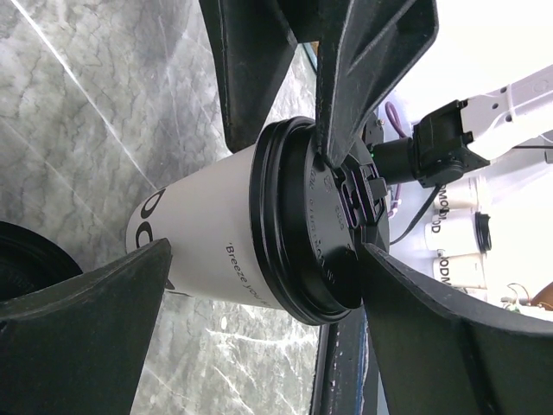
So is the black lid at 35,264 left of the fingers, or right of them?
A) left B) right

A

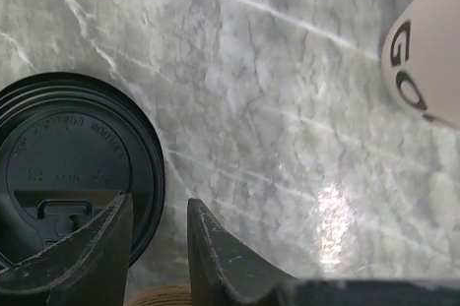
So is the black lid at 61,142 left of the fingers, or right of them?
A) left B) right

A

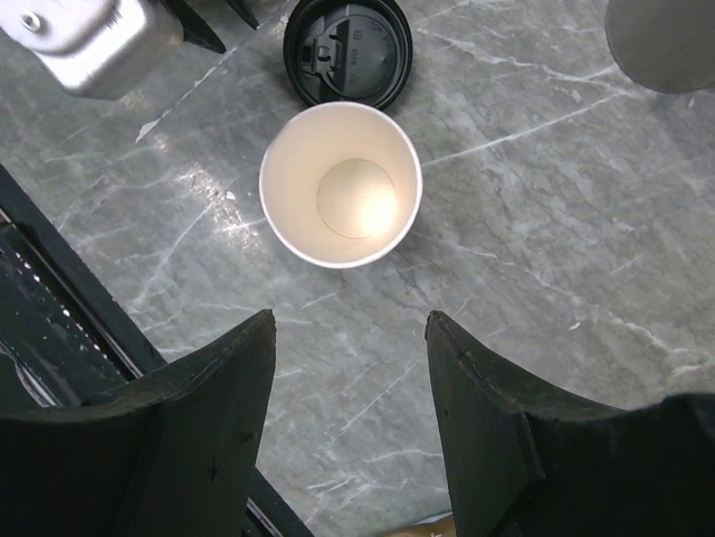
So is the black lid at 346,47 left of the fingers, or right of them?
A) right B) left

B

